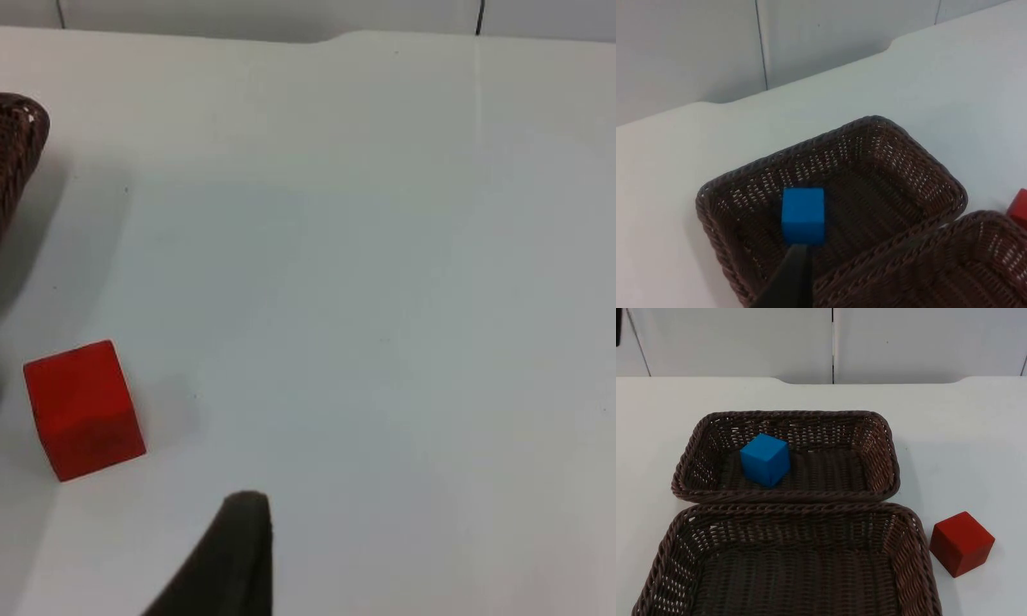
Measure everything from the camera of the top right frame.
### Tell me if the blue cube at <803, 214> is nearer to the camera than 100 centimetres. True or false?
True

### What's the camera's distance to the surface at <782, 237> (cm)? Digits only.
49.3

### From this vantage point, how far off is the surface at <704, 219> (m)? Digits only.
0.448

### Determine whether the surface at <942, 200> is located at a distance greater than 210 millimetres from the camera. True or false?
True

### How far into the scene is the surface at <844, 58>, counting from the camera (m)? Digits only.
0.810

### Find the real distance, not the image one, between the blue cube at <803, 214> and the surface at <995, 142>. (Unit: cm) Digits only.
35.7

